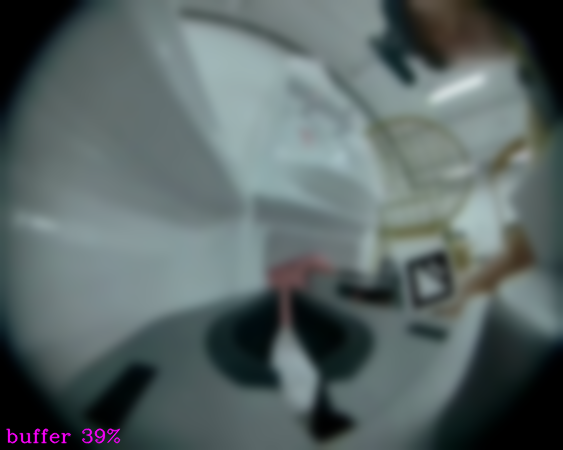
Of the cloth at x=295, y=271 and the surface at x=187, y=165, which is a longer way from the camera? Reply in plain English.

As for the cloth at x=295, y=271 and the surface at x=187, y=165, the farther away is the cloth at x=295, y=271.

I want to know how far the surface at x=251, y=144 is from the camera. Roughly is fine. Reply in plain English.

The z-distance from the camera to the surface at x=251, y=144 is 16 cm.

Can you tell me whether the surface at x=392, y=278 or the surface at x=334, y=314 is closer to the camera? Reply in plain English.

Between the surface at x=392, y=278 and the surface at x=334, y=314, the lens is nearest to the surface at x=334, y=314.

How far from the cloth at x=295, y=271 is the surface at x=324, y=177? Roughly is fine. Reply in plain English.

The 3D distance between the surface at x=324, y=177 and the cloth at x=295, y=271 comes to 15 cm.

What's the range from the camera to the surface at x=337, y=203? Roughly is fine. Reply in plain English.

The estimated depth of the surface at x=337, y=203 from the camera is 20 cm.

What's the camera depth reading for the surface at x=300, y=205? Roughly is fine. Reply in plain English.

In this image, the depth of the surface at x=300, y=205 is roughly 17 cm.

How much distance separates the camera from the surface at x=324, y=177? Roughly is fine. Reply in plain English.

Along the camera's viewing axis, the surface at x=324, y=177 is 17 cm out.

